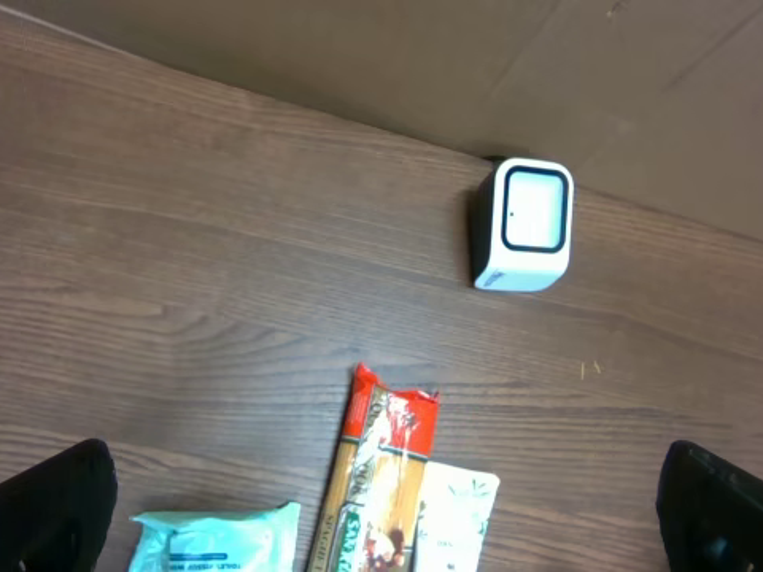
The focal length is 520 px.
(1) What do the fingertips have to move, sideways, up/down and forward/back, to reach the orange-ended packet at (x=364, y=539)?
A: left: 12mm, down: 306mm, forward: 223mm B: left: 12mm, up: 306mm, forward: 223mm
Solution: A
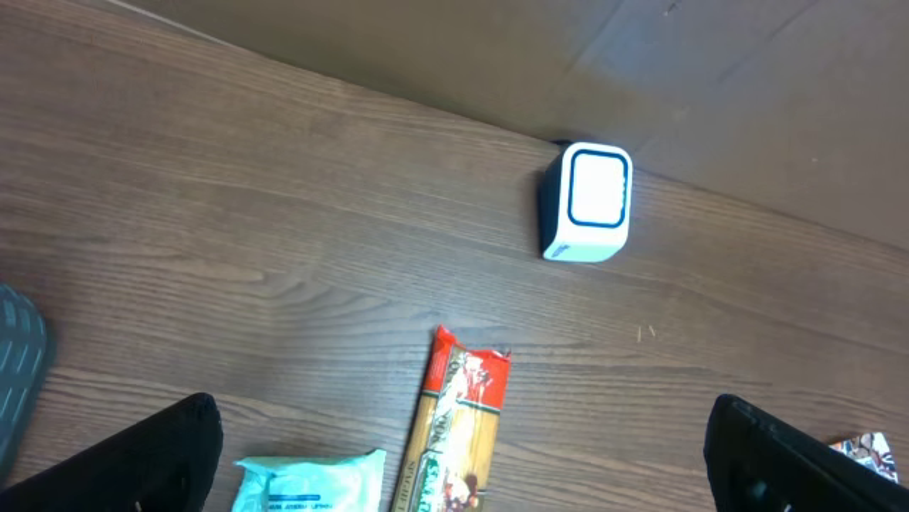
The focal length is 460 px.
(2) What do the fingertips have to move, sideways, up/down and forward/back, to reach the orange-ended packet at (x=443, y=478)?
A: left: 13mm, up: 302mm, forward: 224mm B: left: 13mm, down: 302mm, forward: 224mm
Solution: B
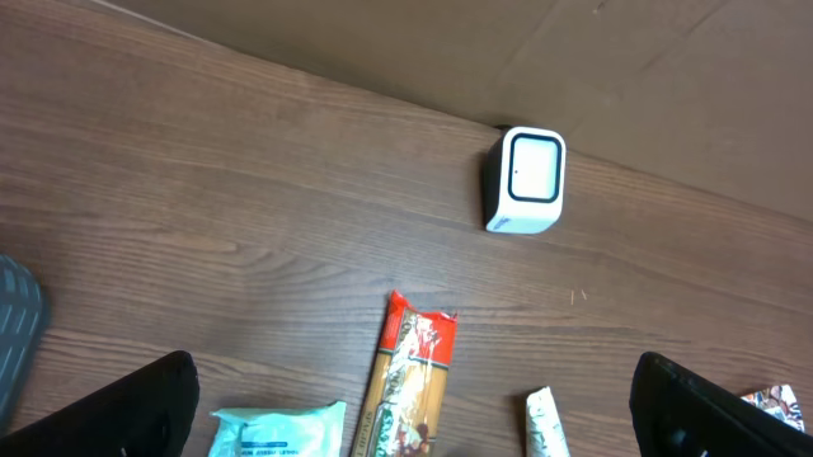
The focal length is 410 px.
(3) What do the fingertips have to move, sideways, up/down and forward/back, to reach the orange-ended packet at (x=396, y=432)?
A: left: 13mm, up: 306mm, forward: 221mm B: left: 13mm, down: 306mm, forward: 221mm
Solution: B
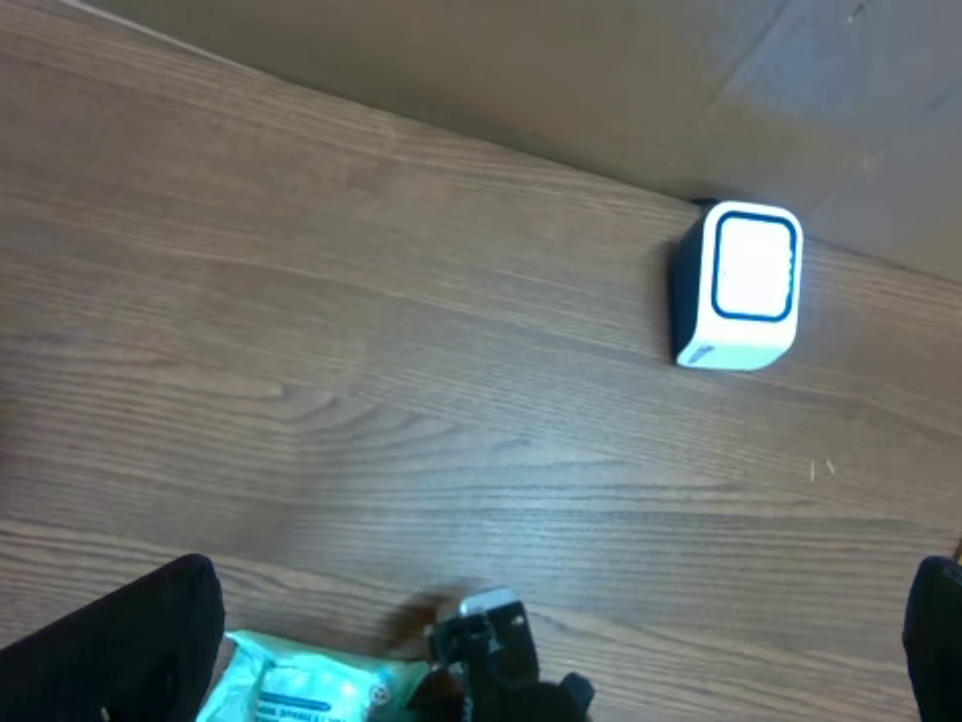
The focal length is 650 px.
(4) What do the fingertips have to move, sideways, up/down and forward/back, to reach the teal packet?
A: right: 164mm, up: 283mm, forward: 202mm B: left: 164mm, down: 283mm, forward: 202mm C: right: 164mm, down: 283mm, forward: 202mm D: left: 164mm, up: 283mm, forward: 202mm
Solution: B
